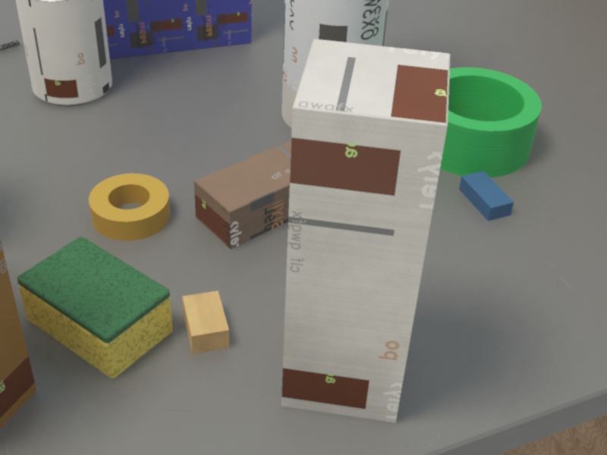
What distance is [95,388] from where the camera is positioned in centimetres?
54.7

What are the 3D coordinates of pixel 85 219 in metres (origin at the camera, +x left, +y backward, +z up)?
(0.170, -0.675, 0.006)

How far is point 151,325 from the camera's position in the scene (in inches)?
22.09

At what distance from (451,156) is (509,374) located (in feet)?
0.74

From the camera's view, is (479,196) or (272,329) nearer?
(272,329)

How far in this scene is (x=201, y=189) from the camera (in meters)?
0.65

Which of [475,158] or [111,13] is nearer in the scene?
[475,158]

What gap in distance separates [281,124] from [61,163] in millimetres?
198

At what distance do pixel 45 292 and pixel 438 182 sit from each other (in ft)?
1.12

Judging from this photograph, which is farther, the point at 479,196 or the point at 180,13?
the point at 180,13

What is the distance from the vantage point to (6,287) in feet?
1.58

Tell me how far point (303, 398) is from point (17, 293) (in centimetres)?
22.4

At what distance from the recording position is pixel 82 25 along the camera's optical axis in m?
0.75

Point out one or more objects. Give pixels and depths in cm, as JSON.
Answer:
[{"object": "block", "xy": [206, 322], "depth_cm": 57.2}, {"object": "box", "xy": [359, 222], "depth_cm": 43.9}]

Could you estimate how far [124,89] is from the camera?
826 mm

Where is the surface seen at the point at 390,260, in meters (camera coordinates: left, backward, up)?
(-0.045, -0.452, -0.017)

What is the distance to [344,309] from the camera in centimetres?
48.0

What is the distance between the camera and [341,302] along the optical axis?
47.7 centimetres
